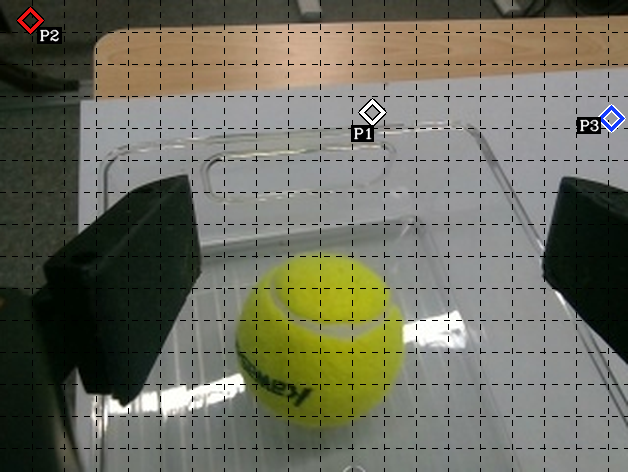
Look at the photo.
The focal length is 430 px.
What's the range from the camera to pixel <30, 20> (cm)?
Roughly 130.8 centimeters.
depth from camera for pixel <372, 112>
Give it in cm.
I'd say 29.4 centimeters.
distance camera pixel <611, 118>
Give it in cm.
31.7 centimeters, roughly.
